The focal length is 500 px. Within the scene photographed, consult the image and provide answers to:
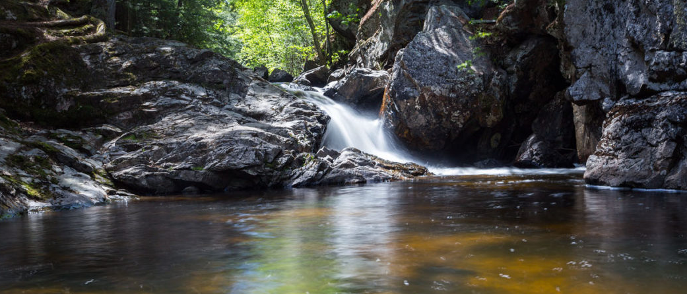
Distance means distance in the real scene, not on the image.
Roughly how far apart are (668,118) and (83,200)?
10.2 m

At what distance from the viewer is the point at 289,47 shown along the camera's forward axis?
32.3 m

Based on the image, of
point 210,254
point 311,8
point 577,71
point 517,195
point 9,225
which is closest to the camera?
point 210,254

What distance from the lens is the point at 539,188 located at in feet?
29.4

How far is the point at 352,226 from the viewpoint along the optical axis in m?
5.74

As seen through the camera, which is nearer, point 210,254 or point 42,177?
point 210,254

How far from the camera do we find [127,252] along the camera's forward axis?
461 cm

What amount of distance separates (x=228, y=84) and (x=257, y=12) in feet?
70.9

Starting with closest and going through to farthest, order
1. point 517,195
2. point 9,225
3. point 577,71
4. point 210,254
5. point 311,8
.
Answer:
1. point 210,254
2. point 9,225
3. point 517,195
4. point 577,71
5. point 311,8

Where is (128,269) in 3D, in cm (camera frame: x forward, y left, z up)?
(391, 170, -97)

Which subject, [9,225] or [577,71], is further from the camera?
[577,71]

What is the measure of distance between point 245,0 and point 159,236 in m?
27.2

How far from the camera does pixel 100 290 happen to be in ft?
10.9

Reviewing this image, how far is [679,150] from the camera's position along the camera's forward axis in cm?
830

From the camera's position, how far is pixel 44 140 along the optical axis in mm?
10344

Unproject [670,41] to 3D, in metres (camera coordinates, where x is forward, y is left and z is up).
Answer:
(8.86, -5.80, 1.87)

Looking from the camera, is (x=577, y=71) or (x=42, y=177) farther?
(x=577, y=71)

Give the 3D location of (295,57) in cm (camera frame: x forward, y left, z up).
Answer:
(3565, 344, 642)

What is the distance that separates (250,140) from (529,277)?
8.82 meters

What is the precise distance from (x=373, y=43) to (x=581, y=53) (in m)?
10.4

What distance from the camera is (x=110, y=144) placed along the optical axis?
1118 centimetres

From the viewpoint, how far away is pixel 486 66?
1490 centimetres

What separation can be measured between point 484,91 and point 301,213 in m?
9.38
